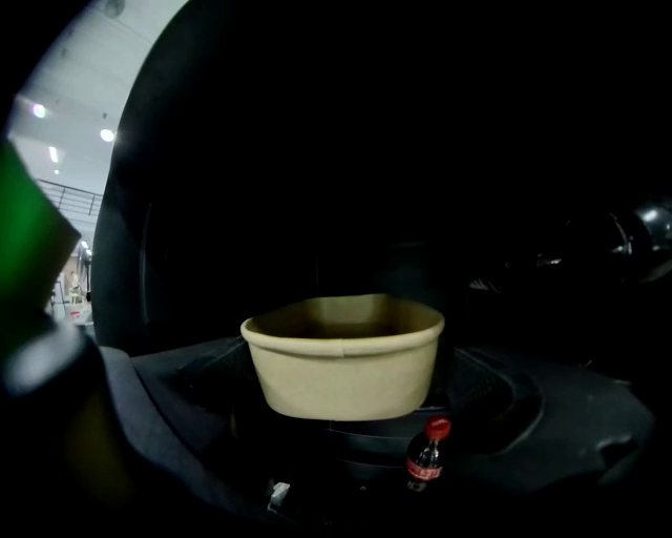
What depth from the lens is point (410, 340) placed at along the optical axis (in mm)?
47

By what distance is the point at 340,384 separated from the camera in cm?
4.7

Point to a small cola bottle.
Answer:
[426,453]

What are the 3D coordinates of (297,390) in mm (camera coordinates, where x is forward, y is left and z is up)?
(50, 16, -47)

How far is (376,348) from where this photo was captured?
45mm

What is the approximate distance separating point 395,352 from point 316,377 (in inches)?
1.11

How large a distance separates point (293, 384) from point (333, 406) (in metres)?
0.017

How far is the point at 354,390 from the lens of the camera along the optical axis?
0.046 m

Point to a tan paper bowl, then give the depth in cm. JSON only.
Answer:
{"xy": [341, 363], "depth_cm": 4.6}

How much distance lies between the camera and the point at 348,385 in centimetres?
4.6

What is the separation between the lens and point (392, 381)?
0.155 feet

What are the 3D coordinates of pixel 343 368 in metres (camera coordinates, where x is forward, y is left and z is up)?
(0.046, -0.002, -0.033)

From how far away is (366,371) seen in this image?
1.81 inches

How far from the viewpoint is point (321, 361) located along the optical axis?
0.047m
